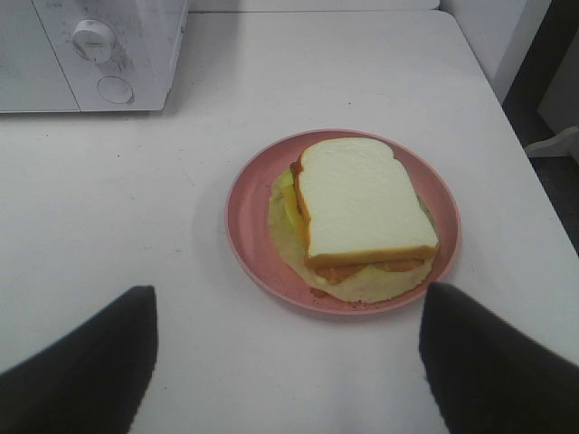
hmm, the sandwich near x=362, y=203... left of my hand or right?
right
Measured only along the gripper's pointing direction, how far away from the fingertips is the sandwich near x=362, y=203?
0.256 m
